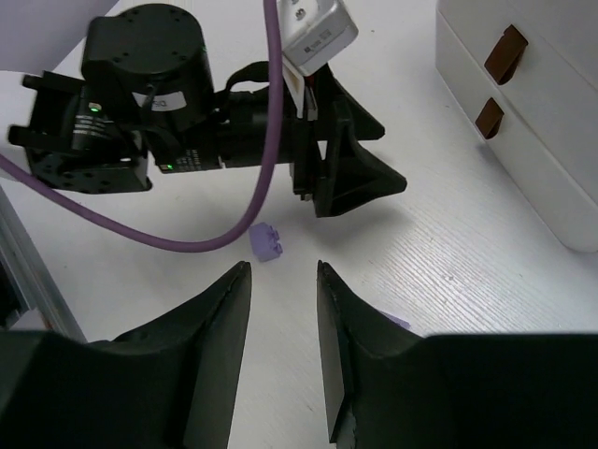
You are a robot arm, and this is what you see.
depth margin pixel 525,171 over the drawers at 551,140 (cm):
5.9
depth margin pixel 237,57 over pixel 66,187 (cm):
25.2
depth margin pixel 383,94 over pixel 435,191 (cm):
5.8
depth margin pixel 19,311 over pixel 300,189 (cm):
19.9
